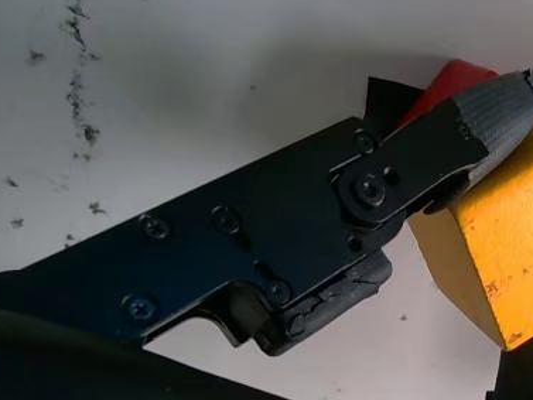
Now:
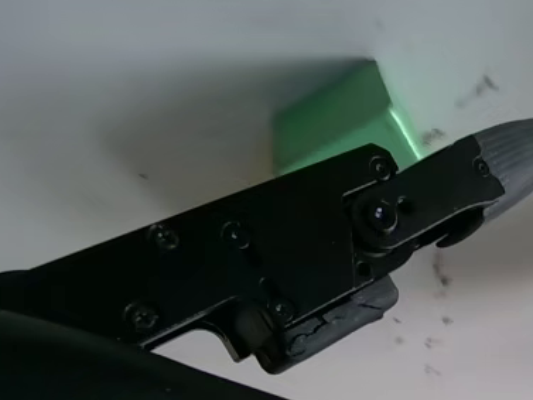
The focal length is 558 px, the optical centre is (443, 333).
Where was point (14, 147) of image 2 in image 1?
out of view
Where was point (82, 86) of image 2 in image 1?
out of view
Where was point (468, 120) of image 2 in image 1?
out of view
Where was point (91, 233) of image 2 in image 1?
out of view
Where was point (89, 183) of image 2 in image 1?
out of view
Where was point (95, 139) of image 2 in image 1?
out of view
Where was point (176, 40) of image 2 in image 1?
out of view
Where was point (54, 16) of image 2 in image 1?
out of view
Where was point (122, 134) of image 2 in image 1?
out of view
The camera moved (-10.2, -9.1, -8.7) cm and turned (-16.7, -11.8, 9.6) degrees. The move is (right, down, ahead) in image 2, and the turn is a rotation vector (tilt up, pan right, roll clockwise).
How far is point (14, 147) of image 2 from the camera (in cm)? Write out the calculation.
In image 1: out of view, so can't triangulate
Estimated depth ≈ 21.4 cm
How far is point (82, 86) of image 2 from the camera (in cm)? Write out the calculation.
In image 1: out of view, so can't triangulate
Estimated depth ≈ 20.5 cm
